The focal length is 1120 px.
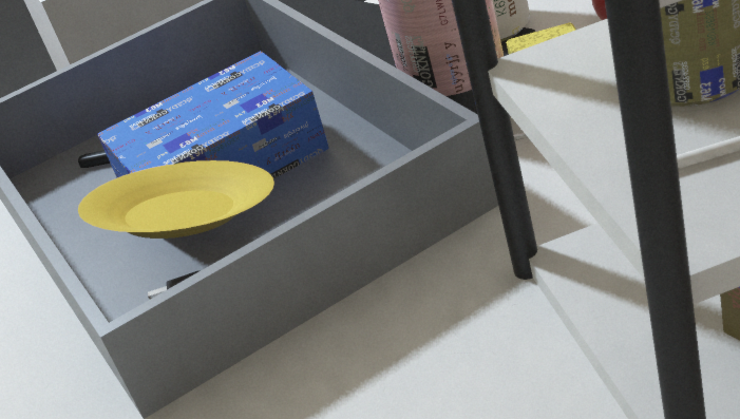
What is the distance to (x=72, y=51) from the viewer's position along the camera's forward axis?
92.82 inches

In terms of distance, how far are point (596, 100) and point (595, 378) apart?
0.172 m

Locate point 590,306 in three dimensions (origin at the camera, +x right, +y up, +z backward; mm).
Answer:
(137, -60, -697)

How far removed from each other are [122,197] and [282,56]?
0.300 meters

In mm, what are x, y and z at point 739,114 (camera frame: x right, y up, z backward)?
(187, 48, -566)

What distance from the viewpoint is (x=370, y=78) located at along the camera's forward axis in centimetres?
91.1

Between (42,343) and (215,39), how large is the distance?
0.381m

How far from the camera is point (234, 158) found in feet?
2.946

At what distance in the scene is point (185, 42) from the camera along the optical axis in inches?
42.40

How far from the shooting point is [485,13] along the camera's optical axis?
64.5cm

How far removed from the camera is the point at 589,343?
672 mm

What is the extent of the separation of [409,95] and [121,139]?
239 mm

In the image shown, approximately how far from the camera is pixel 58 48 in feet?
7.866

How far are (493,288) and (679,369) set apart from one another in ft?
0.872

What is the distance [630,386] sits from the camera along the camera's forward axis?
0.637 meters

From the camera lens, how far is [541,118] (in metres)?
0.608

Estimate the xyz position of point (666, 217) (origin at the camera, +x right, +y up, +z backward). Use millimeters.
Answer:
(119, -3, -449)

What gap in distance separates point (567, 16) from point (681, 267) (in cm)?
60.5
